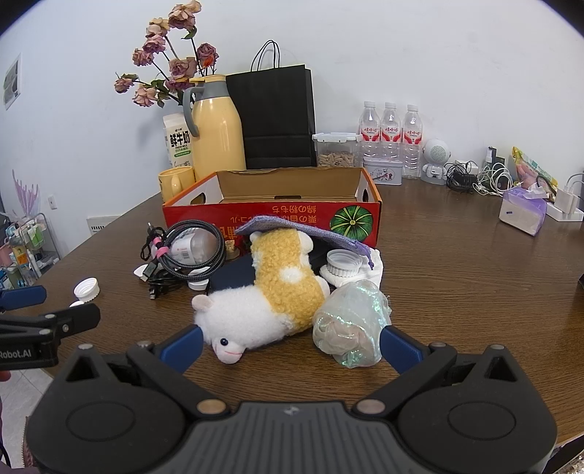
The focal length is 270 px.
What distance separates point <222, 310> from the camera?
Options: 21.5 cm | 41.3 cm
21.5 cm
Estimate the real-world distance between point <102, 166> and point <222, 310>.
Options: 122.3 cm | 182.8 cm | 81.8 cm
122.3 cm
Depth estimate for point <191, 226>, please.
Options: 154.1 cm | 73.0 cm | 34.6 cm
34.6 cm
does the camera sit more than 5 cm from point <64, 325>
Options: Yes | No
Yes
